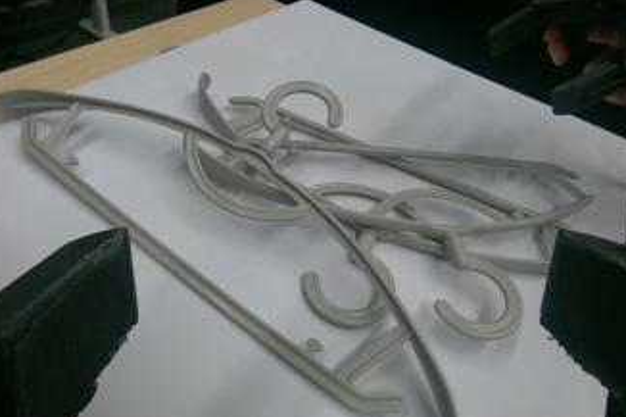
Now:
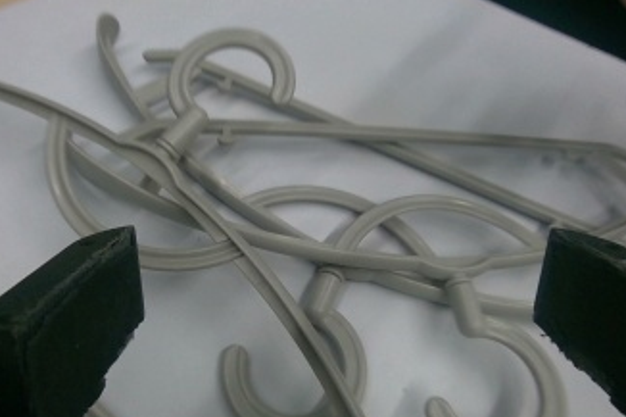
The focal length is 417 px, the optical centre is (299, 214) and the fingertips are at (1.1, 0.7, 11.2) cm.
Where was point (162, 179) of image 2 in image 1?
[263, 168]
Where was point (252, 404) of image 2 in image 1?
[325, 304]
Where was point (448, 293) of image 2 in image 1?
[445, 244]
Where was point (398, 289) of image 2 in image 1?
[411, 246]
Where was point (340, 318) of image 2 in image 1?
[377, 257]
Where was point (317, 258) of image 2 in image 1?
[359, 223]
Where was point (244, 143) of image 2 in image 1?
[302, 156]
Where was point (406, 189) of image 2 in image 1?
[411, 186]
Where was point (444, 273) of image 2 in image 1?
[442, 232]
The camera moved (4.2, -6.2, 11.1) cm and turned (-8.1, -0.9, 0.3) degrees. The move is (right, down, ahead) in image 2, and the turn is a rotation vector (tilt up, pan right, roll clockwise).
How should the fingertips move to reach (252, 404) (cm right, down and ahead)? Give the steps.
Same point in image 1: (325, 304)
Lens distortion: small
Corrected for the turn = (325, 304) rotated by (8.1, 0.9, -0.3) degrees = (331, 244)
Parallax in y = 244 − 404 = -160 px
Pixels from centre = 244 − 214 = 30 px
Depth = (focal length × move down − pixels from centre × move ahead) ÷ parallax = (417 × (-6.2) − 30 × 11.1) ÷ (-160) = (-2585.4 − 333) ÷ (-160) = -2918.4 ÷ (-160) = 18.2 cm
Right of the camera = (x − centre x) × depth ÷ focal length = (252 − 299) × 18.2 ÷ 417 = -2.1 cm
Down from the camera = (y − centre y) × depth ÷ focal length = (404 − 214) × 18.2 ÷ 417 = 8.3 cm
Offset = (right, down, depth) − fingertips = (-2.1, 8.3, 18.2) − (1.1, 0.7, 11.2) = (-3.2, 7.6, 7.0) cm
Is that point where the fingertips would close? no
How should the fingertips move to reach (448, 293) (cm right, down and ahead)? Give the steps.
Same point in image 1: (445, 244)
Lens distortion: small
Corrected for the turn = (445, 244) rotated by (8.1, 0.9, -0.3) degrees = (452, 184)
Parallax in y = 184 − 293 = -109 px
Pixels from centre = 184 − 214 = -30 px
Depth = (focal length × move down − pixels from centre × move ahead) ÷ parallax = (417 × (-6.2) − (-30) × 11.1) ÷ (-109) = (-2585.4 − (-333)) ÷ (-109) = -2252.4 ÷ (-109) = 20.7 cm
Right of the camera = (x − centre x) × depth ÷ focal length = (448 − 299) × 20.7 ÷ 417 = 7.4 cm
Down from the camera = (y − centre y) × depth ÷ focal length = (293 − 214) × 20.7 ÷ 417 = 3.9 cm
Offset = (right, down, depth) − fingertips = (7.4, 3.9, 20.7) − (1.1, 0.7, 11.2) = (6.3, 3.2, 9.5) cm
Is that point where the fingertips would close? no
